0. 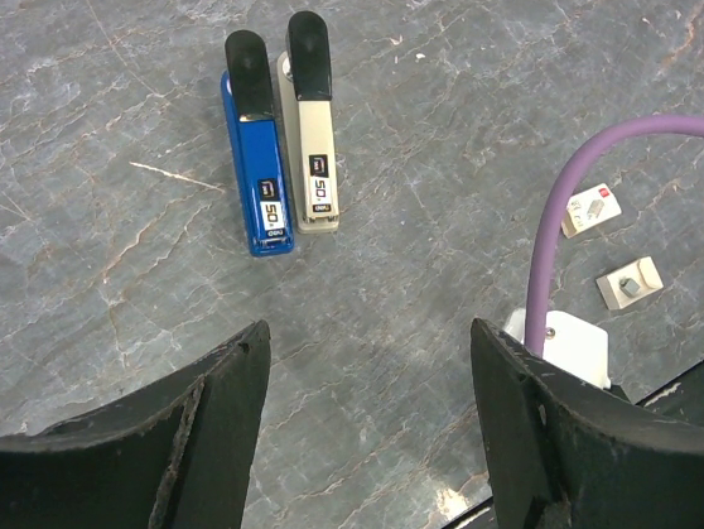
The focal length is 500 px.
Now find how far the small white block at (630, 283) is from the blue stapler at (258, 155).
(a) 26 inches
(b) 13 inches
b
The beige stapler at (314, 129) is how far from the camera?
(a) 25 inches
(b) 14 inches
b
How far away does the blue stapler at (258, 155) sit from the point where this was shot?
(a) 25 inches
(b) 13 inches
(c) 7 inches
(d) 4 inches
b
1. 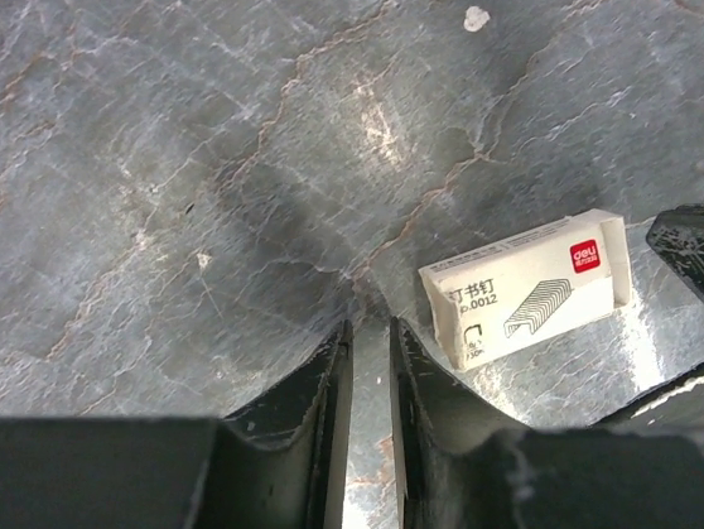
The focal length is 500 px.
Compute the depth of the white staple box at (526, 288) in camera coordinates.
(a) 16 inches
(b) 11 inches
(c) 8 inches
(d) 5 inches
d
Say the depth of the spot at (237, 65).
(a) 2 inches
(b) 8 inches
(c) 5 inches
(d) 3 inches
c
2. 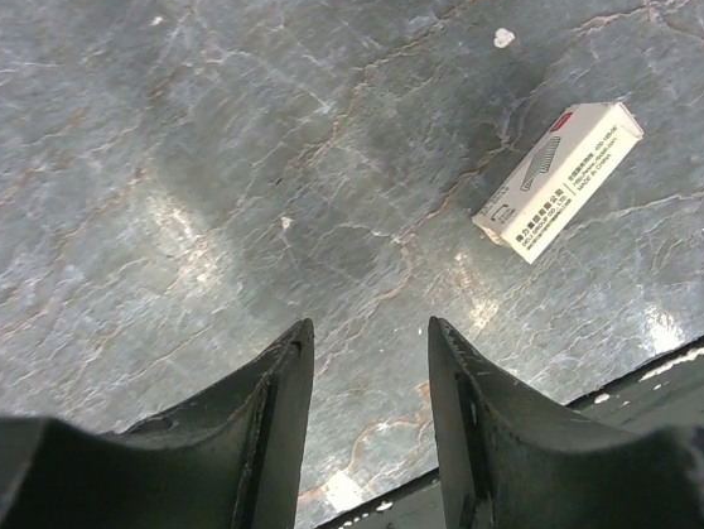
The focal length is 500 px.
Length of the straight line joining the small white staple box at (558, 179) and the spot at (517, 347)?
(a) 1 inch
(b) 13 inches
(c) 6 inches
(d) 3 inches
d
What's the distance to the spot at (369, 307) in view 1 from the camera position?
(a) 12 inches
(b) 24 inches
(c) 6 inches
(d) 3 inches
c
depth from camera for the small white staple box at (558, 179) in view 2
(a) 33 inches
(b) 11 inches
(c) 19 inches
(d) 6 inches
d
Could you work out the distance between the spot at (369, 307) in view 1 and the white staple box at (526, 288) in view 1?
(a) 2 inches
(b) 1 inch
a
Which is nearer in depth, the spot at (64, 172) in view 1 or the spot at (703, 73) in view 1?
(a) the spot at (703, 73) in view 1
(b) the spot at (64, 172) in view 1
b
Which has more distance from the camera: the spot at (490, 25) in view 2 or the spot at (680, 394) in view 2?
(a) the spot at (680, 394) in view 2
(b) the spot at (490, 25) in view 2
a
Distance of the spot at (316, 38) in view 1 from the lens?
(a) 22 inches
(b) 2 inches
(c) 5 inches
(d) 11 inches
c
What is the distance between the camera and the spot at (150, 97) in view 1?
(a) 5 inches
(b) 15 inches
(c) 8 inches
a
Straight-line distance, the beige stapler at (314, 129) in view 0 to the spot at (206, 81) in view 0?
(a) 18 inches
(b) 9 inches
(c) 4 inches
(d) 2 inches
c
